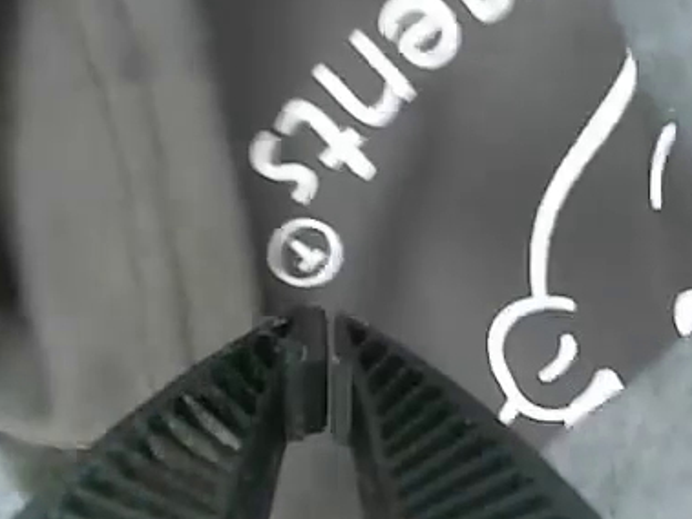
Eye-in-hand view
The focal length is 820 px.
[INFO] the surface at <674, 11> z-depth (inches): 6
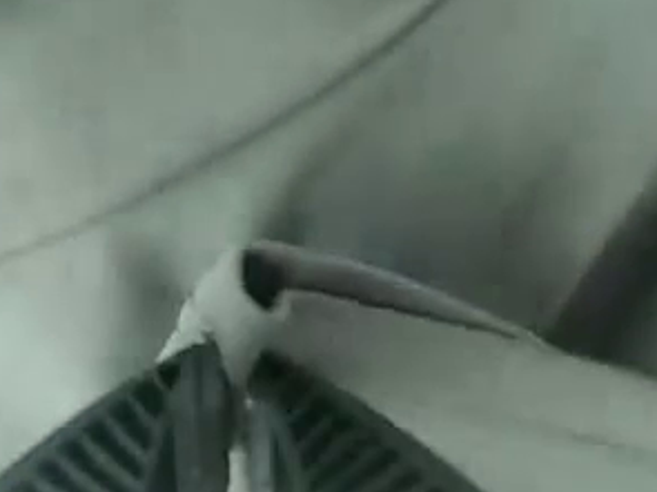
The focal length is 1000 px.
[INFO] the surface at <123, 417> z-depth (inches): 5
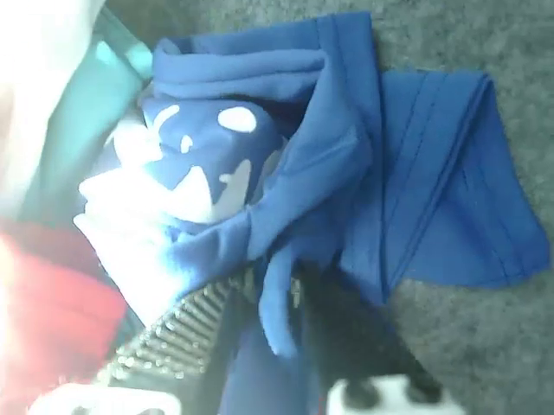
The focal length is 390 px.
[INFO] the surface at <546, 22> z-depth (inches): 6
